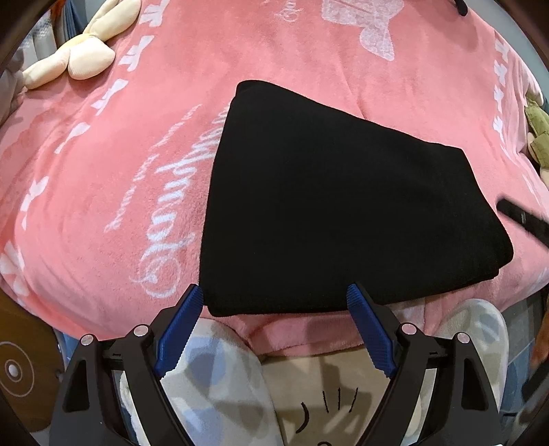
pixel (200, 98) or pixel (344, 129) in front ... pixel (344, 129)
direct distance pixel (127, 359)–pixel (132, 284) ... 14 cm
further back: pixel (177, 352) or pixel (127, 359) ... pixel (177, 352)
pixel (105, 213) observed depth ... 18 cm
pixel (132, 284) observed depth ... 16 cm
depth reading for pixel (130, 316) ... 16 cm
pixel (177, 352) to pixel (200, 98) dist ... 34 cm
